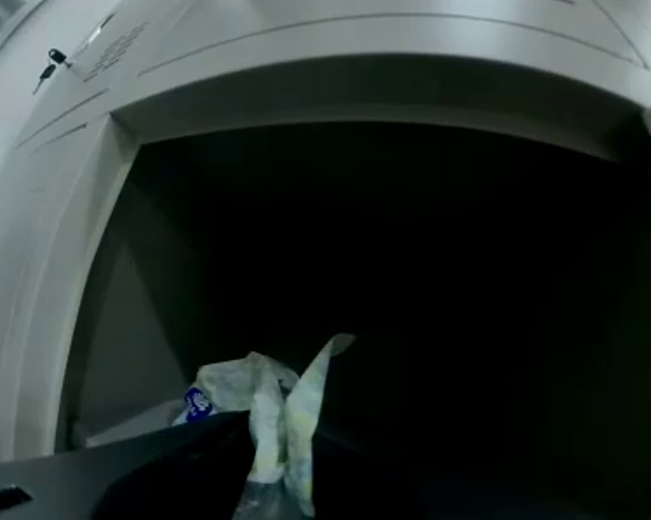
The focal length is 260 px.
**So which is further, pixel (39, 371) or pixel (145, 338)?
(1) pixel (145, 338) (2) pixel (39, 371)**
1

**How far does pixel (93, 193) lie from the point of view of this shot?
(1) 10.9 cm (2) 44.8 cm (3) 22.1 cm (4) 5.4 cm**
1

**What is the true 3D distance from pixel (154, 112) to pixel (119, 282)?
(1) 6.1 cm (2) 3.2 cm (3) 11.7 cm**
3

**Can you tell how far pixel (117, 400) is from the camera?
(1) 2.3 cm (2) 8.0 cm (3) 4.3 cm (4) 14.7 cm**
4

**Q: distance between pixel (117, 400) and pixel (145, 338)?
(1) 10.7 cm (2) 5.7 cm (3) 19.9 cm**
2

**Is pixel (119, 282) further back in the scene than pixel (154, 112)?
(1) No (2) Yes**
2

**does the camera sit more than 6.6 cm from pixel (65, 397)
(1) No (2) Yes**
2

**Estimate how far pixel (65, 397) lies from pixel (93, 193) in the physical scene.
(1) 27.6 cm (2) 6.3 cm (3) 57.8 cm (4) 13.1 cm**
4

